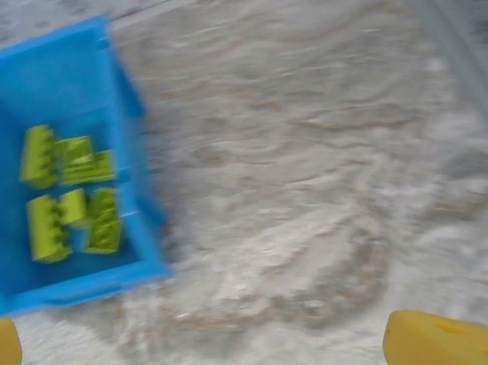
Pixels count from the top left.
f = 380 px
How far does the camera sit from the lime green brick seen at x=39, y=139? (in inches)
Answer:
16.1
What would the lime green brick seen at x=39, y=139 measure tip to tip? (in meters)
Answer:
0.071
